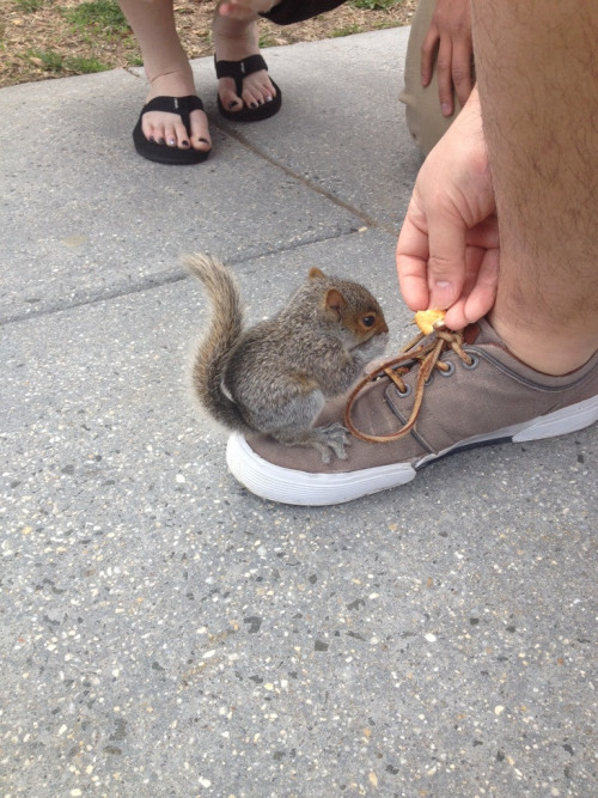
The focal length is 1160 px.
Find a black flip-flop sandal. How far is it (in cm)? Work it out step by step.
Location: (164, 148)
Endpoints: (164, 163), (176, 97)
Size in the image = √((176 - 164)² + (163 - 97)²) = 67 px
True size ≈ 8.0 cm
Distance = focal length · true size / size in the image = 1160 · 8.0 / 67 = 138.5 cm
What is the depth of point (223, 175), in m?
1.376
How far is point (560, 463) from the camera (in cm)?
93.5
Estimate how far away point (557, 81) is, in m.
0.717
